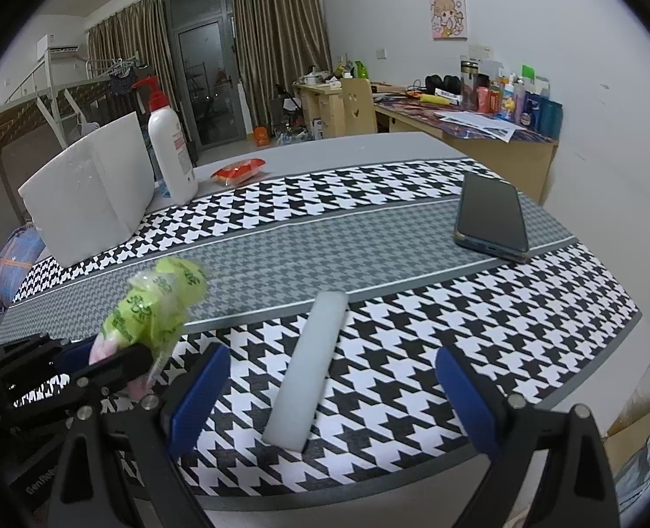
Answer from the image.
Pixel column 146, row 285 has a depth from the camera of 119 mm.
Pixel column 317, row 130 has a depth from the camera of 2326 mm.
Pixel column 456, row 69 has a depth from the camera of 993 mm.
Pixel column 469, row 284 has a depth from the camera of 187 mm.
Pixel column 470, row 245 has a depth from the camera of 212 mm.
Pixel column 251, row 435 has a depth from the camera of 122 mm.
